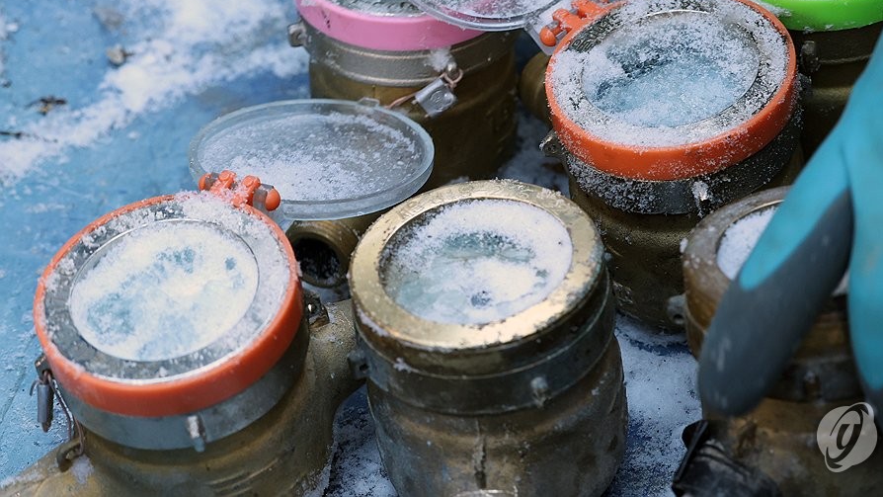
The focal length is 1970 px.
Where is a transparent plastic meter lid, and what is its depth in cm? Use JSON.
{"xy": [320, 156], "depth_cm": 72.7}
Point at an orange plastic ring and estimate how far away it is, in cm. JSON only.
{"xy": [185, 384], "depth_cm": 60.4}
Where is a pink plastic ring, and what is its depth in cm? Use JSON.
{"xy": [363, 21], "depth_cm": 73.7}
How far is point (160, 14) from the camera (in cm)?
88.4
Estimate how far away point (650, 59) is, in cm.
70.5
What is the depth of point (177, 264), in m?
0.64
